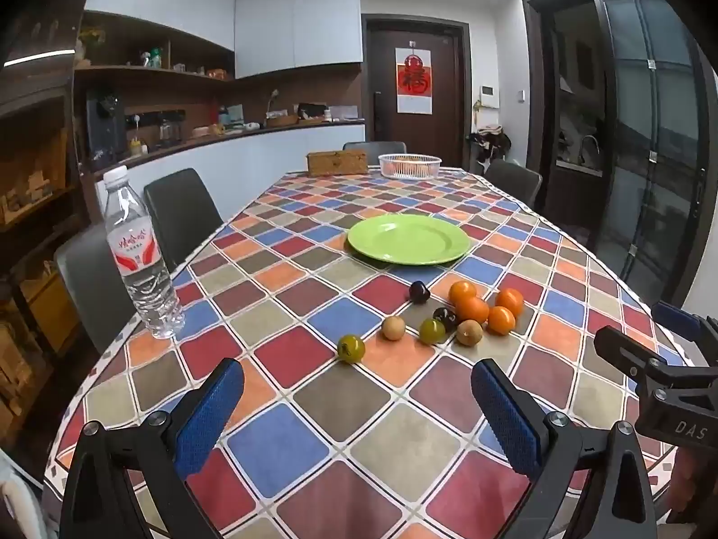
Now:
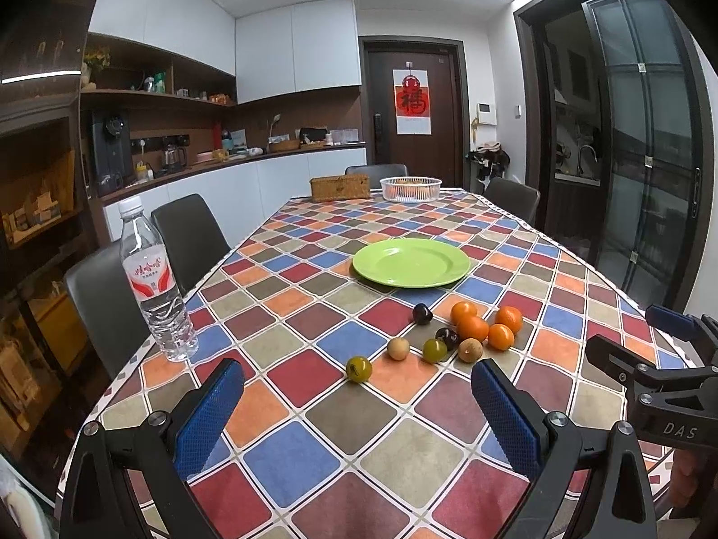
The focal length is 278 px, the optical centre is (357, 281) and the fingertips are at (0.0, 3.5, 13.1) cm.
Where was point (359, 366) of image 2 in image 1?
[352, 345]
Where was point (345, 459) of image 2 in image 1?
[334, 446]
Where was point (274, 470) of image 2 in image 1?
[259, 457]
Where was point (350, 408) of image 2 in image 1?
[341, 391]
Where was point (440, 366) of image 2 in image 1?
[437, 348]
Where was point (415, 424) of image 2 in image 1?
[409, 410]
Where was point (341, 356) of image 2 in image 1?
[333, 334]
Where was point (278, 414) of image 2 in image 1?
[264, 396]
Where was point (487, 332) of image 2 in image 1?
[487, 314]
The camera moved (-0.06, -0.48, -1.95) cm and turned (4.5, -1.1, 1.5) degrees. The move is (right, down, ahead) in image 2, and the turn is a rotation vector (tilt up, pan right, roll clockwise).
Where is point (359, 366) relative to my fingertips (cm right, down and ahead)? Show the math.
In image 1: (352, 345)
Lens distortion: small
Corrected for the turn = (352, 345) rotated by (-4.5, 1.1, -1.5) degrees = (359, 368)
Parallax in y = 368 − 366 = 2 px, too small to triangulate
Depth by eye ≈ 27.8 cm
Right of the camera ≈ 0.2 cm
Down from the camera ≈ 8.7 cm
From the fingertips = (right, down, depth) − fingertips = (0.2, 8.7, 27.8) − (0.0, 3.5, 13.1) = (0.2, 5.2, 14.7) cm
Is that point where the fingertips would close? no
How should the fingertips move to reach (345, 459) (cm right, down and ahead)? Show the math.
In image 1: (334, 446)
Lens distortion: too large to triangulate
Depth by eye ≈ 20.4 cm
Right of the camera ≈ -1.1 cm
Down from the camera ≈ 15.3 cm
From the fingertips = (right, down, depth) − fingertips = (-1.1, 15.3, 20.4) − (0.0, 3.5, 13.1) = (-1.1, 11.8, 7.3) cm
Is that point where the fingertips would close? no
